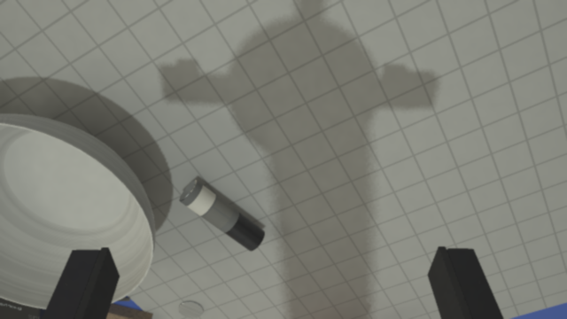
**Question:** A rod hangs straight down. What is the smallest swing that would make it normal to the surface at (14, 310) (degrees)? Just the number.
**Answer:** 0

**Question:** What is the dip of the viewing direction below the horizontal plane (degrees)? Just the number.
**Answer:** 57

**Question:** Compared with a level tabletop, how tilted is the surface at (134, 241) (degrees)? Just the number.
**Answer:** 50

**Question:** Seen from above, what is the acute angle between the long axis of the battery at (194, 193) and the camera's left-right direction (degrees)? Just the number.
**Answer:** 44

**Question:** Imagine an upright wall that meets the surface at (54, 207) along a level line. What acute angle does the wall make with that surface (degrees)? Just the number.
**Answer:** 90

